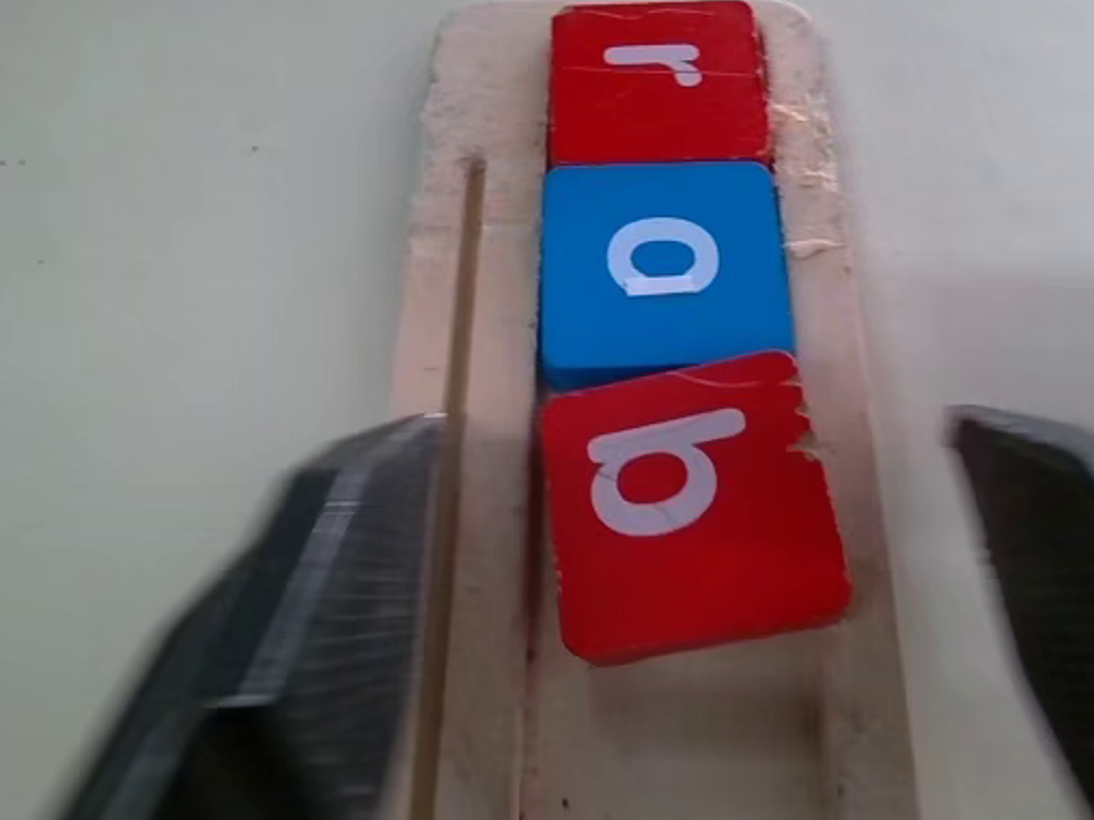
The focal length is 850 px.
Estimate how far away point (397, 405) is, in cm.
10.3
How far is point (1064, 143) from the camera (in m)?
0.126
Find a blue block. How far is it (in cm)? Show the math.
Pixel: (638, 302)
Edge pixels: (540, 278), (784, 269)
Span in pixels = √((784 - 540)² + (278 - 269)²) = 244 px
True span ≈ 3.0 cm
Distance = focal length · true span / span in pixels = 850 · 3.0 / 244 = 10.5 cm
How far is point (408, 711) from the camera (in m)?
0.088
